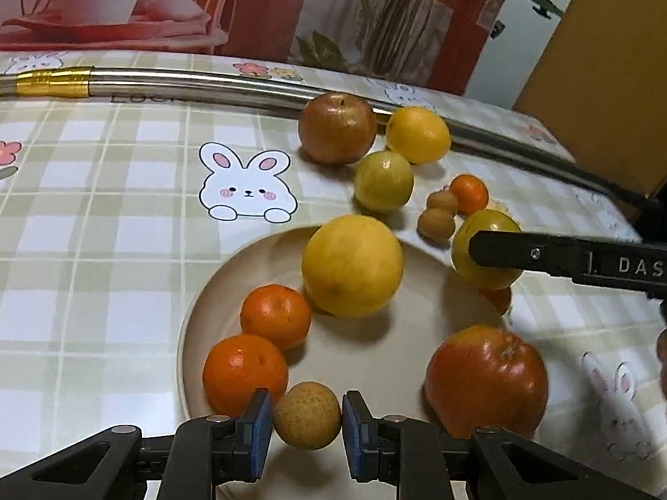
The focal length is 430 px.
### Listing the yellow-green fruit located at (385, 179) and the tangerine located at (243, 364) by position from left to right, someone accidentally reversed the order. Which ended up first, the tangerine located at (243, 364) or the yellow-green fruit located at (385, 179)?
the yellow-green fruit

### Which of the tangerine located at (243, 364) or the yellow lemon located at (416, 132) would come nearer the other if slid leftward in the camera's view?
the yellow lemon

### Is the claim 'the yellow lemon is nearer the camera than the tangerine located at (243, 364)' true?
no

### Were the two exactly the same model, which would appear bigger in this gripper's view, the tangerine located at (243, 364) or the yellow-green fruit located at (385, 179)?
the tangerine

